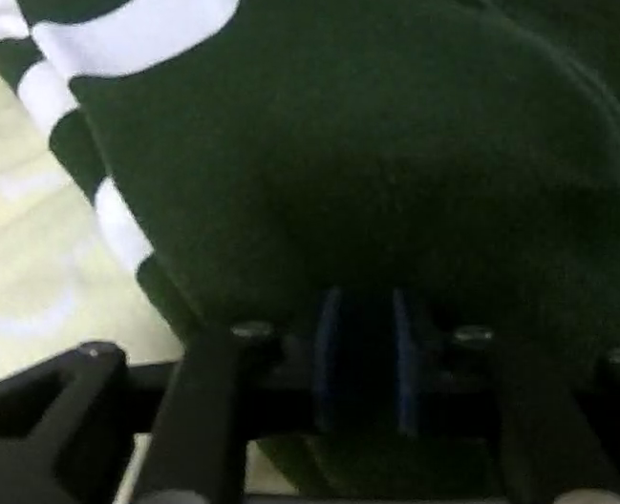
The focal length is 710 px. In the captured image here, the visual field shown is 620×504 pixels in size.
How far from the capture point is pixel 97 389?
0.285 ft

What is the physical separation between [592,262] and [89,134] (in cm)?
14.4

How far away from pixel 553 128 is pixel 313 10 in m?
0.081

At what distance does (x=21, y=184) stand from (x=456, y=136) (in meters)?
0.140

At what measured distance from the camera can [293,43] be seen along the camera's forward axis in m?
0.200

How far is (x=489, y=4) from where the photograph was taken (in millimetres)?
211

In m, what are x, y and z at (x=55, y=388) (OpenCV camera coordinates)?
(-0.034, 0.019, 0.089)

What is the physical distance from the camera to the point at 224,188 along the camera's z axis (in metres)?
0.180

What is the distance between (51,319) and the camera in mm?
193

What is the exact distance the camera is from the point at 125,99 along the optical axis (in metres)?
0.203

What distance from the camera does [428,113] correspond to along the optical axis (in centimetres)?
17.7

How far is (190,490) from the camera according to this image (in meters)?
0.067

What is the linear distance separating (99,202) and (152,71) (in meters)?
0.044

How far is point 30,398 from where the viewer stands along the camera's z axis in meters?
0.087

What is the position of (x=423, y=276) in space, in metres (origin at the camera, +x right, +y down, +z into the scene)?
(0.025, 0.006, 0.157)

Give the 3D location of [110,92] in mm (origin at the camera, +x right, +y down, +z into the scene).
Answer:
(-61, -46, 206)

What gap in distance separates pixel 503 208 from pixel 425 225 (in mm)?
19
